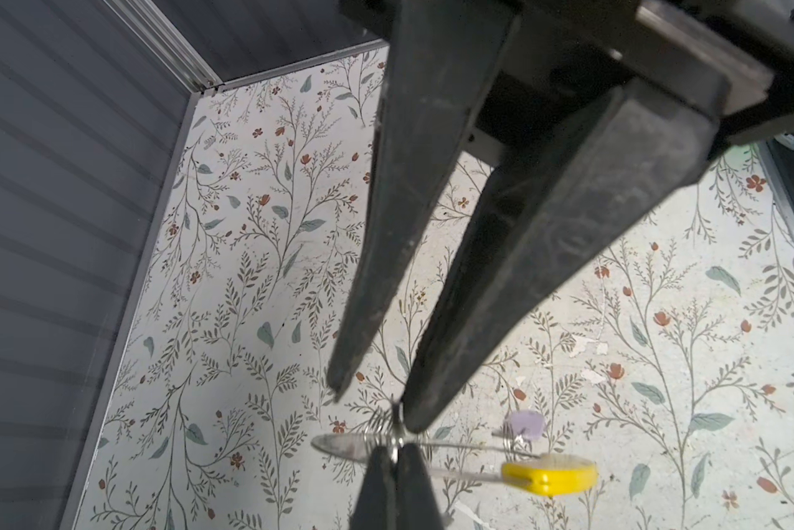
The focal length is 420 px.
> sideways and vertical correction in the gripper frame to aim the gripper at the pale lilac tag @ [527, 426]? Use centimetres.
11.6 right and 20.8 down
